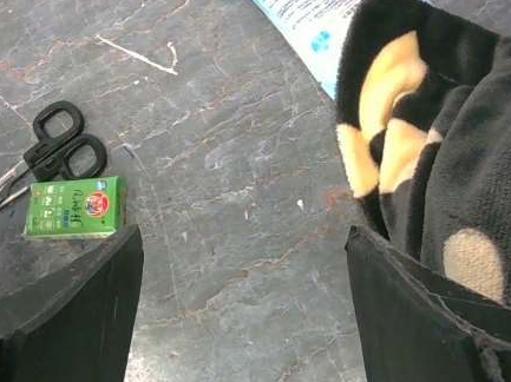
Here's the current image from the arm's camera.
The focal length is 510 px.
<question>What forward advance puts the fingertips level with the small green box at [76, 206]? Tell me briefly.</question>
<answer>98 millimetres from the fingertips.</answer>
<question>Can you confirm the small green box lies to the right of the end effector?</question>
<answer>no</answer>
